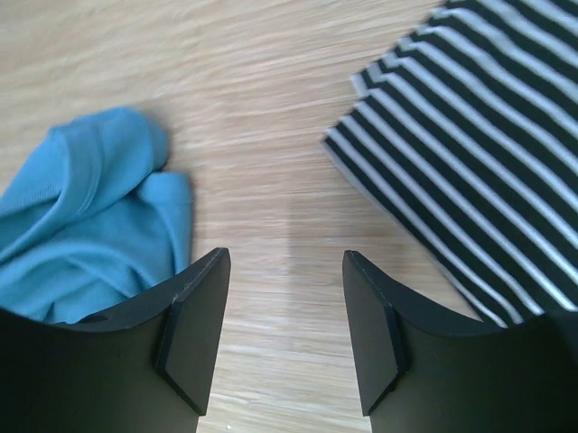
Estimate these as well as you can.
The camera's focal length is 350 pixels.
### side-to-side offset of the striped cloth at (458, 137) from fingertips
Right by 3.0 in

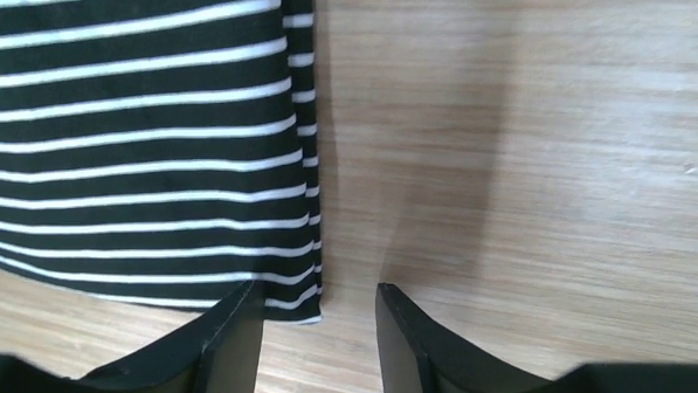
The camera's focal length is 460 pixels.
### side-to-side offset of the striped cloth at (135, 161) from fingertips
Left by 2.2 in

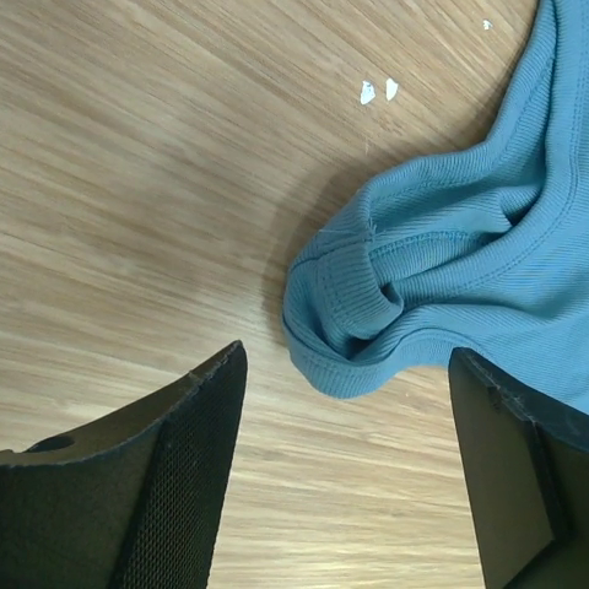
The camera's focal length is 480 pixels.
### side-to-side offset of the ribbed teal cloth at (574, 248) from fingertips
Right by 4.4 in

